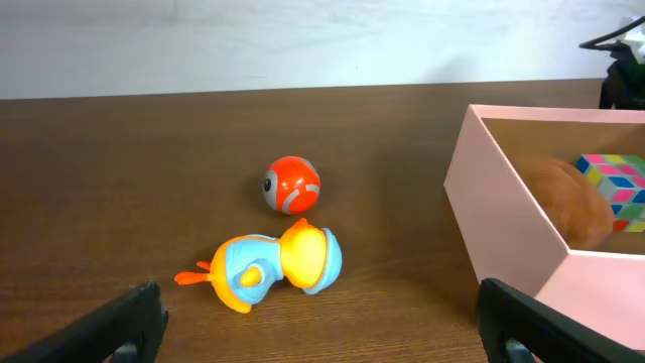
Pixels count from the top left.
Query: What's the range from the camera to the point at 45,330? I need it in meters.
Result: The point at 45,330 sits about 0.243 m away.
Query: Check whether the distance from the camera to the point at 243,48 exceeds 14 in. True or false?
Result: True.
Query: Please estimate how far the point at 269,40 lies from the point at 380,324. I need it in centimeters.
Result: Roughly 47.9 cm in a straight line.
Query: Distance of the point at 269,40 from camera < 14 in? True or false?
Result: False.
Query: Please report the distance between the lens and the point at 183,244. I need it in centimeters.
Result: That's 31.0 cm.
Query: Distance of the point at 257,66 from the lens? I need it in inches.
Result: I'd say 22.6 in.
